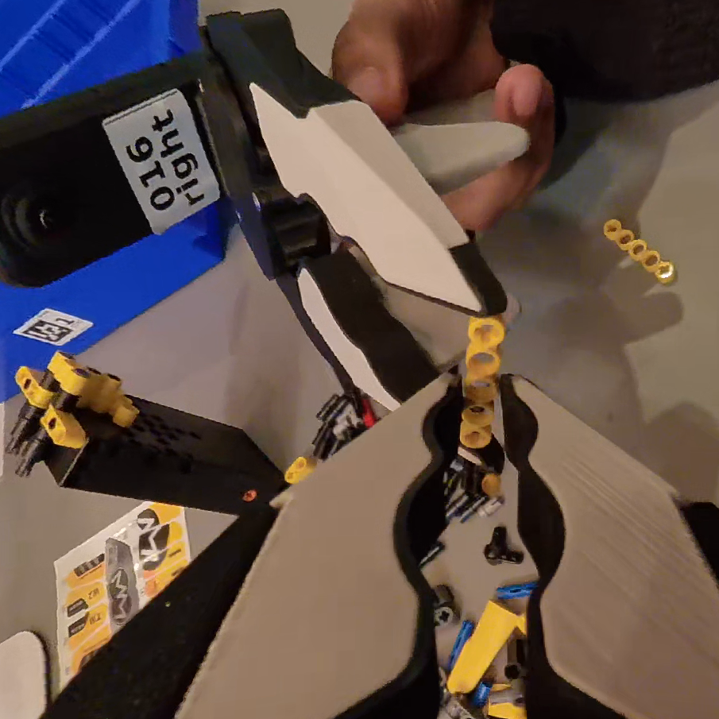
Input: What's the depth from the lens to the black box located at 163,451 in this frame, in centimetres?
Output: around 29.0 centimetres
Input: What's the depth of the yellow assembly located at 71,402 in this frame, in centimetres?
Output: around 27.8 centimetres
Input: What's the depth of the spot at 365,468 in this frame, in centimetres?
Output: around 10.3 centimetres
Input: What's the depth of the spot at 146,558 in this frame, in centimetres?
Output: around 39.9 centimetres
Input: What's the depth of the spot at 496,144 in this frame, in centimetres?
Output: around 16.5 centimetres
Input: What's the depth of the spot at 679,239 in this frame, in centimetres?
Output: around 24.2 centimetres
